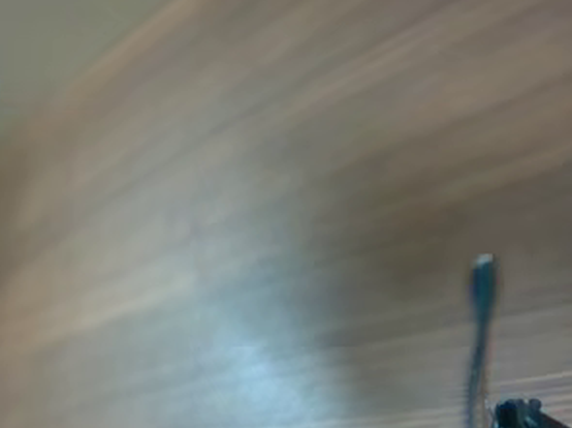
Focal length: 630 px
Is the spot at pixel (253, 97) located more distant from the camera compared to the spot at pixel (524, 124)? yes
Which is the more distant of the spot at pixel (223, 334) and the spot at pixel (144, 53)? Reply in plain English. I think the spot at pixel (144, 53).
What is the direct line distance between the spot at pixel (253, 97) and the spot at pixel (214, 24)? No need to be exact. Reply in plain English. About 0.13 metres.
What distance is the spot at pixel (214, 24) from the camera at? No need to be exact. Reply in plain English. 0.68 metres or so.
